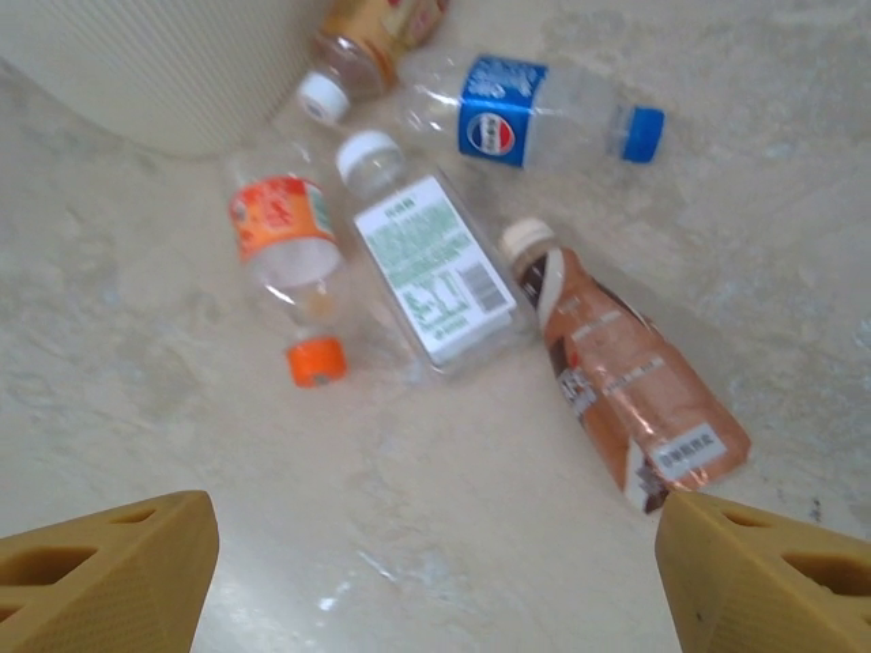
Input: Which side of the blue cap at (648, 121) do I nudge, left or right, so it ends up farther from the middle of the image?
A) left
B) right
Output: A
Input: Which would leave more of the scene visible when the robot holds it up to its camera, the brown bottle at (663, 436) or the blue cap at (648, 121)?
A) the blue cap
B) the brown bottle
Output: A
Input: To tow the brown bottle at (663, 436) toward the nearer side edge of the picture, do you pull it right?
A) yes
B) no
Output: A
